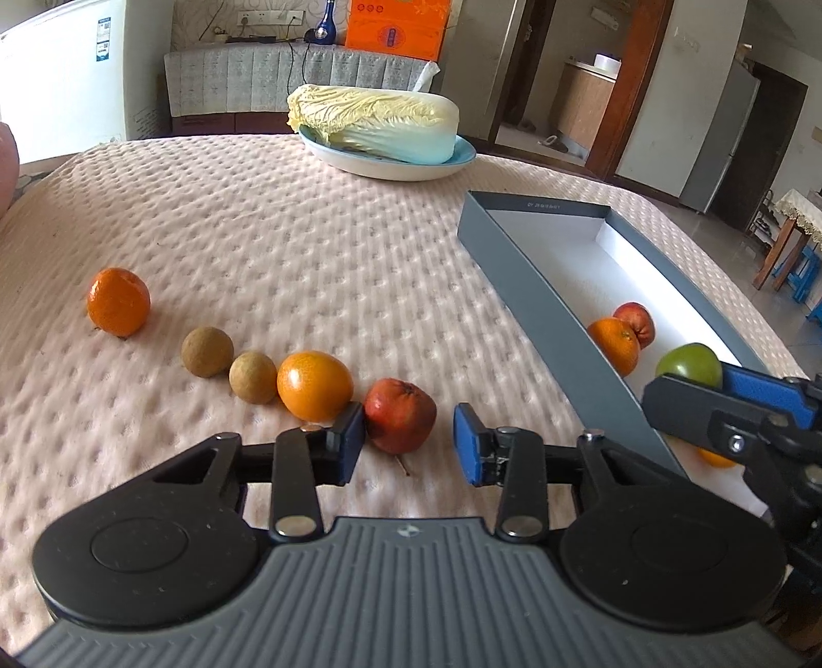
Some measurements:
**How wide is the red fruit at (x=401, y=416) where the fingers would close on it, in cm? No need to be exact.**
3 cm

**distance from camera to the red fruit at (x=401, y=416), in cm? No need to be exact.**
14 cm

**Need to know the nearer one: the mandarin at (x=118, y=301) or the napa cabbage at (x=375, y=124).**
the mandarin

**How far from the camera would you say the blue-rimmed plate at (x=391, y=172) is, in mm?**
350 mm

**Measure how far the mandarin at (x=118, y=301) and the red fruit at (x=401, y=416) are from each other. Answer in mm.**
158 mm

